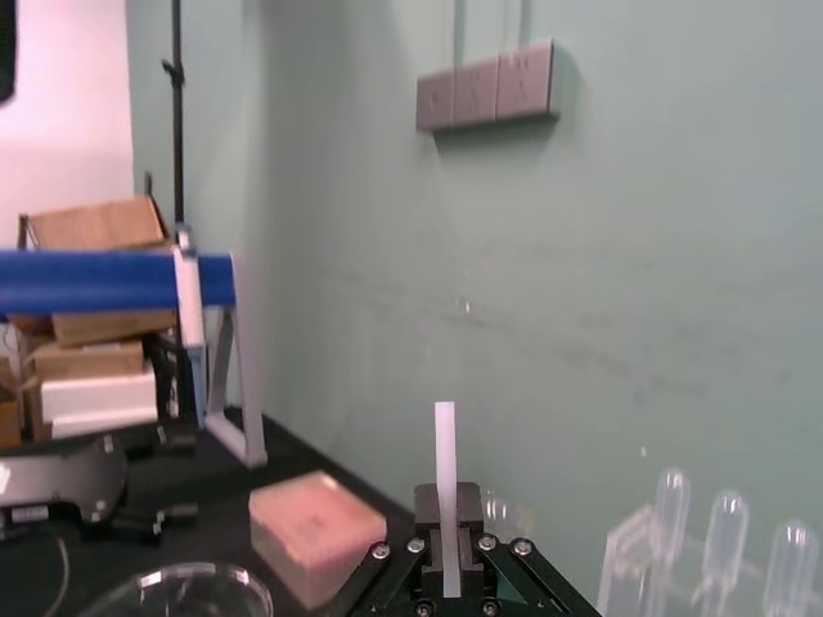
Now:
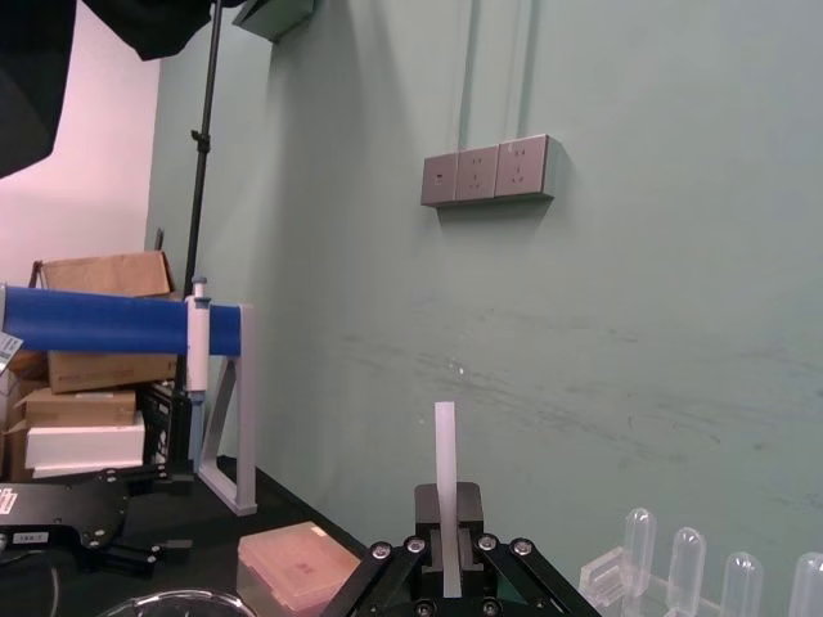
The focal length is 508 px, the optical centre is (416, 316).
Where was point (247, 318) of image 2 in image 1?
[239, 265]
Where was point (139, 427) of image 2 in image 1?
[149, 376]
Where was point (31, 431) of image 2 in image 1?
[44, 386]
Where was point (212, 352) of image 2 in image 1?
[206, 304]
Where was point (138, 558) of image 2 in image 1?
[143, 528]
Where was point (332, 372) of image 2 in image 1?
[335, 312]
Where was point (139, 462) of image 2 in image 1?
[153, 410]
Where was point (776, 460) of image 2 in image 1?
[799, 388]
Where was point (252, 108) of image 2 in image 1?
[227, 32]
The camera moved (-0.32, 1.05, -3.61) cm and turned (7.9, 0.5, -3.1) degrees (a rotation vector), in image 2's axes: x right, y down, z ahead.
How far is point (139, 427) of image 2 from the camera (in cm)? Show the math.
Match in image 1: (149, 376)
Lens distortion: small
Corrected for the turn = (149, 376) rotated by (-7.9, -0.5, 3.1) degrees = (132, 434)
Shift in x = 132 - 139 = -7 px, too small to triangulate
Depth by eye ~ 162.7 cm
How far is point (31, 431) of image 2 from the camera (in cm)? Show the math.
Match in image 1: (44, 386)
Lens distortion: small
Corrected for the turn = (44, 386) rotated by (-7.9, -0.5, 3.1) degrees = (22, 439)
Shift in x = 22 - 31 = -9 px, too small to triangulate
Depth by eye ~ 148.9 cm
